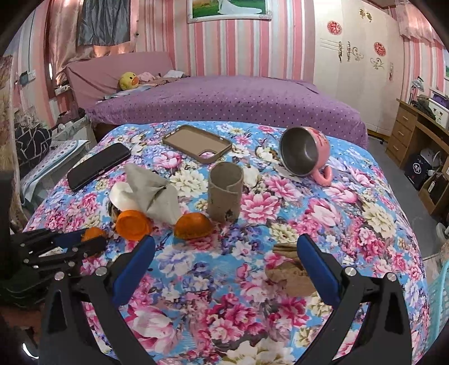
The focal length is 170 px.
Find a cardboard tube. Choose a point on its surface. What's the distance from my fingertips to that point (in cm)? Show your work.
Where the fingertips would meet: pixel (226, 232), depth ~ 12.9 cm
Cardboard tube: pixel (224, 192), depth ~ 16.0 cm
Ahead = object depth - fingertip depth = 16.0 - 12.9 = 3.1 cm
Right of the fingertips ~ -0.1 cm
Down from the fingertips ~ -2.9 cm
Distance = sqrt(ahead**2 + right**2 + down**2) = sqrt(3.1**2 + (-0.1)**2 + (-2.9)**2) = 4.2 cm
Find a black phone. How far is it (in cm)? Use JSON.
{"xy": [98, 166], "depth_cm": 27.8}
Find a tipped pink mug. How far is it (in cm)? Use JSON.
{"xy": [309, 152], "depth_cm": 25.6}
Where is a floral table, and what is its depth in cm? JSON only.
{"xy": [365, 225], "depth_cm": 17.0}
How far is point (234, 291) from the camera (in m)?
0.133
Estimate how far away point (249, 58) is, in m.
2.140
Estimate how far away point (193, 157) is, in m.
0.299
